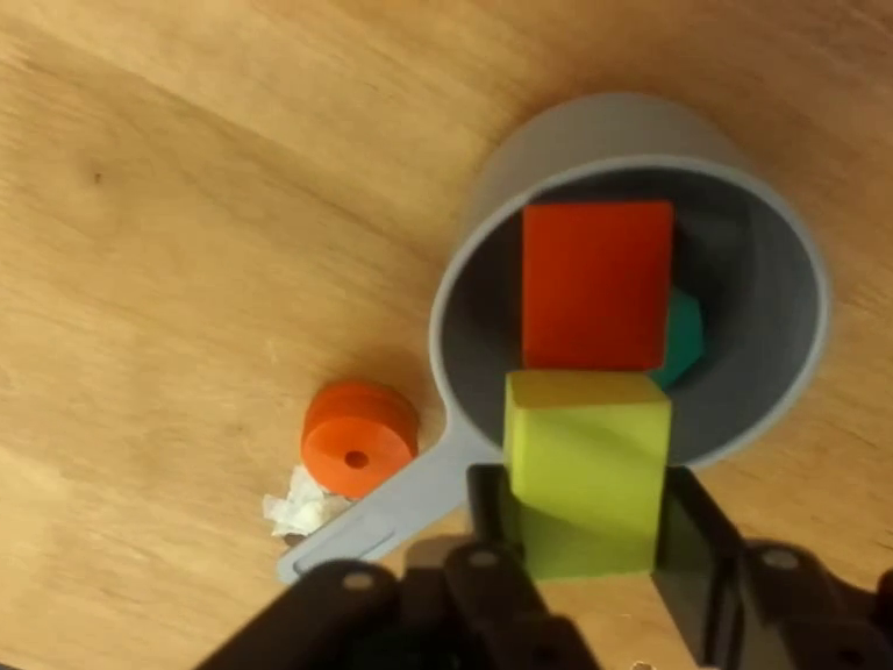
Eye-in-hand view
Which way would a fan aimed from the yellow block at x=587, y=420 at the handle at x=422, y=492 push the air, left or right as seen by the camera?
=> left
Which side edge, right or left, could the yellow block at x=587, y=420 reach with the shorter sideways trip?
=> right
